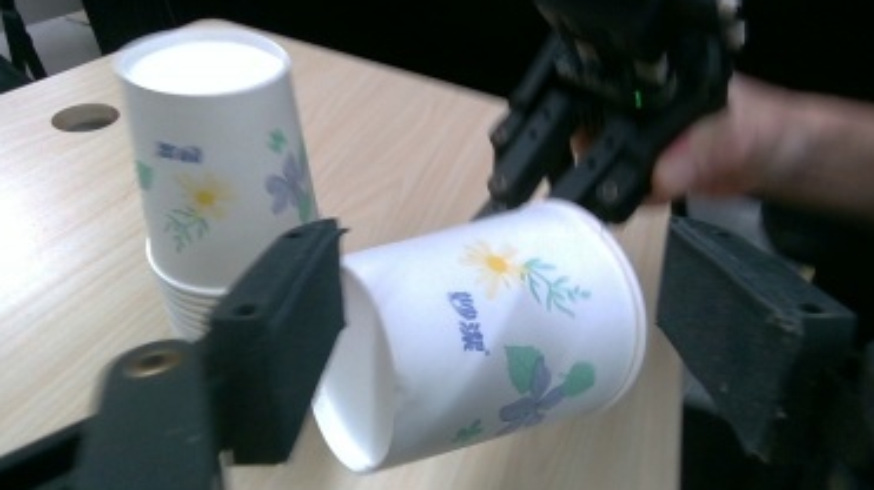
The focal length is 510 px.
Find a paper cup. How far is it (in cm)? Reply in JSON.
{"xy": [491, 342], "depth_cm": 13.7}
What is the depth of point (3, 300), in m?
0.29
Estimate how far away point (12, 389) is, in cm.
25.7
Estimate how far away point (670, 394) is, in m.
0.31
